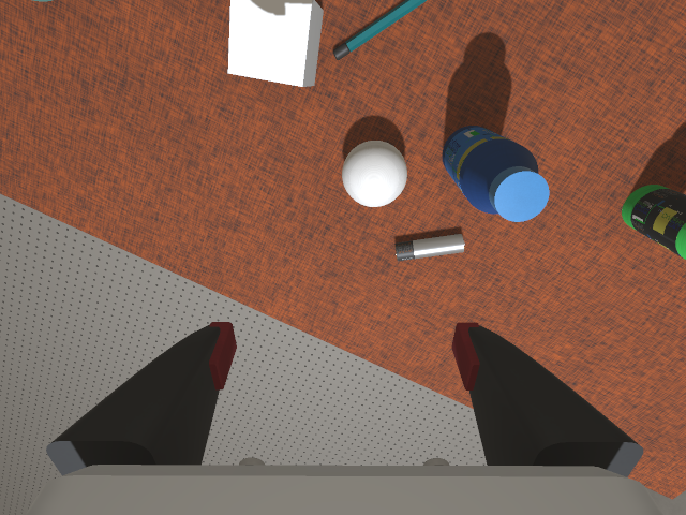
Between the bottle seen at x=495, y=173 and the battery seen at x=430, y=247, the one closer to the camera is the bottle.
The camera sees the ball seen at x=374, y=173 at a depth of 0.315 m.
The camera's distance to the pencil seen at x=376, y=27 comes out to 0.314 m.
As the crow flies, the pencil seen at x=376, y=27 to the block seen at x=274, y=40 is 0.088 m.
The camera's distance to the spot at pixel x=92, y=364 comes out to 1.650 m.
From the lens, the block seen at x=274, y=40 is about 0.281 m away.
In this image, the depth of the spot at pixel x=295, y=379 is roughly 1.587 m.
